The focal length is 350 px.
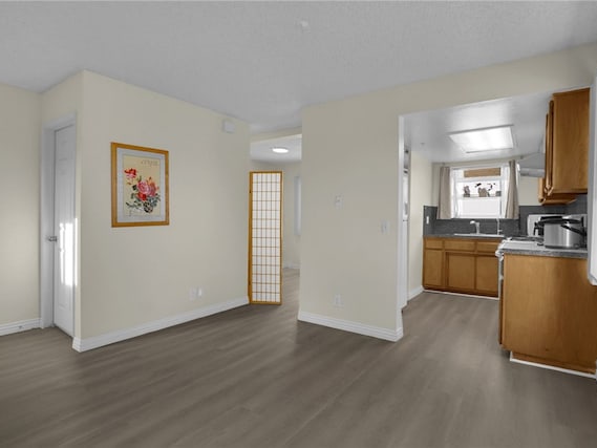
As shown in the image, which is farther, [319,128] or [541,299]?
[319,128]

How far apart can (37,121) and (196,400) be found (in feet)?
11.3

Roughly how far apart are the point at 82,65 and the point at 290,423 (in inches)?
131

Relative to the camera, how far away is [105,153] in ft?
11.1

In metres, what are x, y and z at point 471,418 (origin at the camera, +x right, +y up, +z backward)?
(1.07, -1.20, -2.13)

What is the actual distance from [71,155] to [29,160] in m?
0.56

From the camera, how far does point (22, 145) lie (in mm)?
3748

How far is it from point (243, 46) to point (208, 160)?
6.24 feet

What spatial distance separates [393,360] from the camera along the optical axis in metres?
3.01

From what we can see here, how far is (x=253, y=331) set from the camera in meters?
3.80

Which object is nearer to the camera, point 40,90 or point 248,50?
point 248,50

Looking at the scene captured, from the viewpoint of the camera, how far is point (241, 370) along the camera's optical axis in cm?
282

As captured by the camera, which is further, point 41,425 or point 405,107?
point 405,107

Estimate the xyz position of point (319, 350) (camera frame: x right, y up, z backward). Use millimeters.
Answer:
(199, -1182, -3247)

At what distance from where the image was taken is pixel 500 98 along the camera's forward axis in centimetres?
290

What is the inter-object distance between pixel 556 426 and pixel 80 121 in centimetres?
429

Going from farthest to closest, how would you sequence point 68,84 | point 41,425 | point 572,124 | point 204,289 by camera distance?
point 204,289 > point 68,84 > point 572,124 > point 41,425

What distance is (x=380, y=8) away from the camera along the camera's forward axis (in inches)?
85.1

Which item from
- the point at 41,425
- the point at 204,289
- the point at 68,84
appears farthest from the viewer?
the point at 204,289

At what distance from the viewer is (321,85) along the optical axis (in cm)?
349

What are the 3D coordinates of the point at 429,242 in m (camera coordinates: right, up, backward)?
(2.21, -0.32, -5.80)

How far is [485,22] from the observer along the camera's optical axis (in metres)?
2.29

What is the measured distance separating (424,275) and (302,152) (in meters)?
3.18
